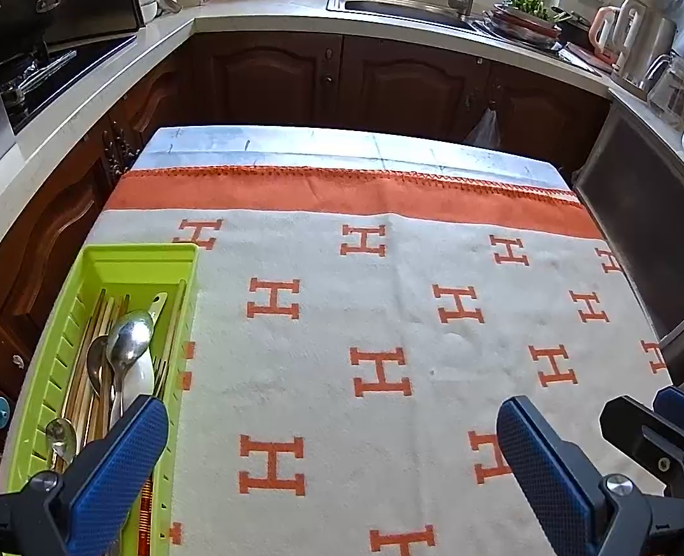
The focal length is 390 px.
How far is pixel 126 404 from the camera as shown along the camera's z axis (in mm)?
241

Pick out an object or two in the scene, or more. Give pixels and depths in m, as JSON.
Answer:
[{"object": "grey appliance", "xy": [661, 227], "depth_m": 0.661}, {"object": "sink", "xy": [406, 7], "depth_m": 1.007}, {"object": "lime-green slotted utensil tray", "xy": [120, 265], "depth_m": 0.319}, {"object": "white spoon", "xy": [139, 376], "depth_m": 0.253}, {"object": "stove", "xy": [30, 74], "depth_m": 0.447}]

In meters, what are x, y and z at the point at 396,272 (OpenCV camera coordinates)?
(0.054, -0.005, 0.383)

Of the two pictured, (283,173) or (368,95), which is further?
(368,95)

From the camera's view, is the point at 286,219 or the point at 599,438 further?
the point at 286,219

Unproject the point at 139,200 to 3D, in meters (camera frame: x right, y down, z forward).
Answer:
(-0.239, -0.094, 0.414)

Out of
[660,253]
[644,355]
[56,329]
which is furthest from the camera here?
[660,253]

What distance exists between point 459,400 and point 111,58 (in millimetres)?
723

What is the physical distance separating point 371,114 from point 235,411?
2.735ft

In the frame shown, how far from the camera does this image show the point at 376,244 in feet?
1.33

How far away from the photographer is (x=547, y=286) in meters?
0.40

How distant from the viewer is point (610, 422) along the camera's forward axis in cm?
11.9

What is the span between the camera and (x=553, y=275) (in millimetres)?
411

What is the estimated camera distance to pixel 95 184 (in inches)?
19.55

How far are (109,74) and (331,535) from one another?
25.21 inches

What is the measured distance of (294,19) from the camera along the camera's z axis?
73.1cm

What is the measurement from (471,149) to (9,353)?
702mm

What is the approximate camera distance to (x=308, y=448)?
26.3 cm
